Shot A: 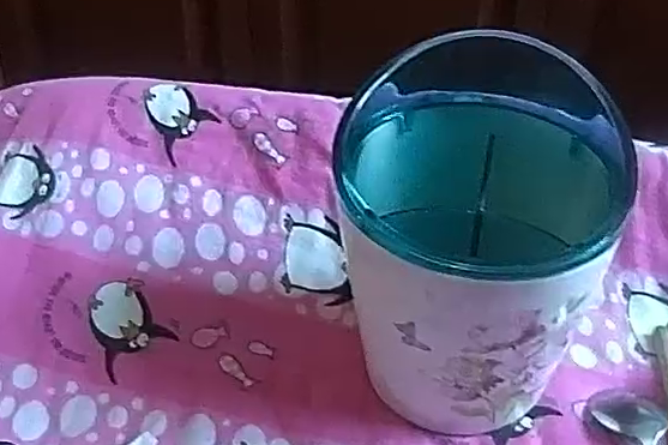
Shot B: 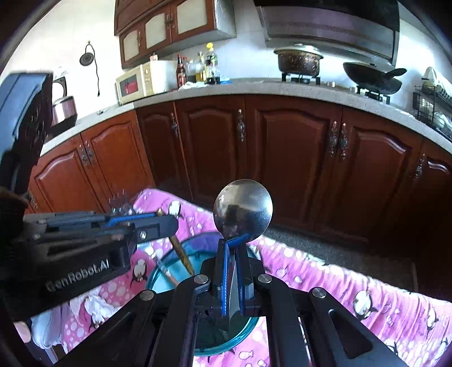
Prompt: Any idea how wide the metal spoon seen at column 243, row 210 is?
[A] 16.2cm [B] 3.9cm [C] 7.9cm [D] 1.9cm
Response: B

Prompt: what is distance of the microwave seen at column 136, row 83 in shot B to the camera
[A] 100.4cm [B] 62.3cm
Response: A

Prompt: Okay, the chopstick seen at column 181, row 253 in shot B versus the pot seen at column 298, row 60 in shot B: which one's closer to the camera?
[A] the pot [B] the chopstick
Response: B

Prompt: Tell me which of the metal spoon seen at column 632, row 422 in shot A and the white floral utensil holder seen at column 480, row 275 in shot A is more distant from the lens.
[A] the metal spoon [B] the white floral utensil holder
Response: A

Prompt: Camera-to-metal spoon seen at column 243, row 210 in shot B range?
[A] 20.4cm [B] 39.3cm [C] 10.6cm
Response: C

